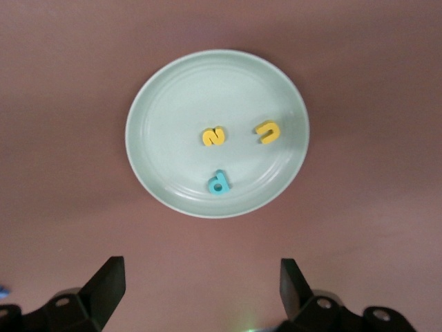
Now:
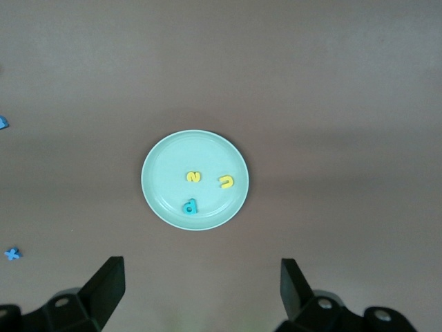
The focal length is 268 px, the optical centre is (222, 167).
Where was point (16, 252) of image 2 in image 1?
[1, 291]
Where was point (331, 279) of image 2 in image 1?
[434, 231]
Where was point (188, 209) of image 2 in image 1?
[217, 187]
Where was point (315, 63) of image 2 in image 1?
out of view
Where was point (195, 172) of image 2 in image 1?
[215, 129]
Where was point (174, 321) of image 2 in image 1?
[228, 317]
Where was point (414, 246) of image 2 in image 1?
out of view
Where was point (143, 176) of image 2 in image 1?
[132, 155]
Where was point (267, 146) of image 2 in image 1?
[331, 54]
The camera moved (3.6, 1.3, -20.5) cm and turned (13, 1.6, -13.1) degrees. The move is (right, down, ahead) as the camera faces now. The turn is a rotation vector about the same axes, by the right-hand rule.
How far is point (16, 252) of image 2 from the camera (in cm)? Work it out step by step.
Same point in image 1: (1, 291)
Lens distortion: small
Corrected for the turn = (1, 291) rotated by (-13, -1.6, 13.1) degrees = (-74, 312)
Shift in x = -74 − 16 = -90 px
Pixels from centre = -74 − 222 = -296 px
Depth = (focal length × move right − pixels from centre × move ahead) ÷ shift = (268 × 3.6 − (-296) × (-20.5)) ÷ (-90) = (964.8 − 6068) ÷ (-90) = -5103.2 ÷ (-90) = 56.7 cm
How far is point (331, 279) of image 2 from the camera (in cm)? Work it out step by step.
Same point in image 1: (434, 231)
Lens distortion: small
Corrected for the turn = (434, 231) rotated by (-13, -1.6, 13.1) degrees = (415, 349)
Shift in x = 415 − 331 = 84 px
Pixels from centre = 415 − 222 = 193 px
Depth = (focal length × move right − pixels from centre × move ahead) ÷ shift = (268 × 3.6 − 193 × (-20.5)) ÷ 84 = (964.8 − (-3956.5)) ÷ 84 = 4921.3 ÷ 84 = 58.6 cm
